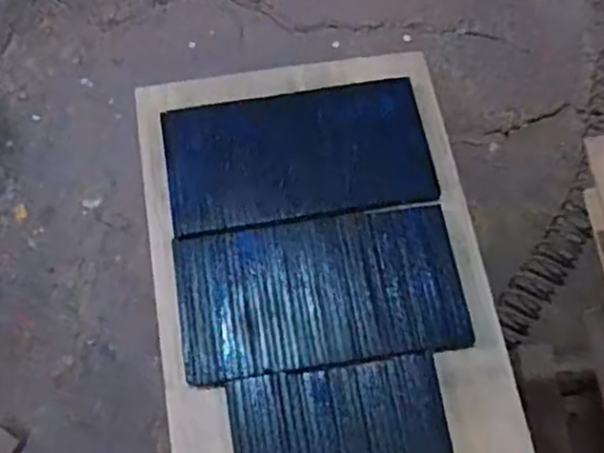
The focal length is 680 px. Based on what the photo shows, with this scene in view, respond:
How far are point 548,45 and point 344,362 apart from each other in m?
1.189

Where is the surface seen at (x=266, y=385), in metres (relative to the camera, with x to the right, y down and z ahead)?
(-0.042, 0.187, 0.796)

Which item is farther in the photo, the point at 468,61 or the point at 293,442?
the point at 468,61

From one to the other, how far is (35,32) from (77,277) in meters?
0.643

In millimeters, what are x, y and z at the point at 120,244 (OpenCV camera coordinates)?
(-392, 38, 1461)

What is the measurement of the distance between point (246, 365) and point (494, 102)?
101.8 centimetres

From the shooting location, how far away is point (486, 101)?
1.572 metres

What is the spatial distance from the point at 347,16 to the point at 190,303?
1.091 m

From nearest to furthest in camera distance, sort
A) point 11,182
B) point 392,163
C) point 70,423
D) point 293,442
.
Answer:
point 293,442, point 392,163, point 70,423, point 11,182

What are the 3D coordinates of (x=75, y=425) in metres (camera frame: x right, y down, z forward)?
(-0.434, 0.383, 1.295)

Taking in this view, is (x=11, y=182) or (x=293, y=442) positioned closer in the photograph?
(x=293, y=442)

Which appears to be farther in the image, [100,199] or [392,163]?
[100,199]

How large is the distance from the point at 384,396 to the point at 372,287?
13.0cm

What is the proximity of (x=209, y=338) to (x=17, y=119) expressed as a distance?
95.7 cm

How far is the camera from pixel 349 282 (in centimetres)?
84.0

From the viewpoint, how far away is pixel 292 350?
0.806 meters

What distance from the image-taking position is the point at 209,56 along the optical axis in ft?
5.180

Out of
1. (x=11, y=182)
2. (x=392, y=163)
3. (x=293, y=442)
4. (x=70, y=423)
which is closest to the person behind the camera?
(x=293, y=442)

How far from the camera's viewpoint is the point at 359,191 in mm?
881

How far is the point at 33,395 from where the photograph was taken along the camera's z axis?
4.296 ft

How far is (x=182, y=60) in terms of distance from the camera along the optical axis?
158.0 centimetres

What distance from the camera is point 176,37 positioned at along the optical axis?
1596 millimetres

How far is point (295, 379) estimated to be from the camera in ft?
2.617
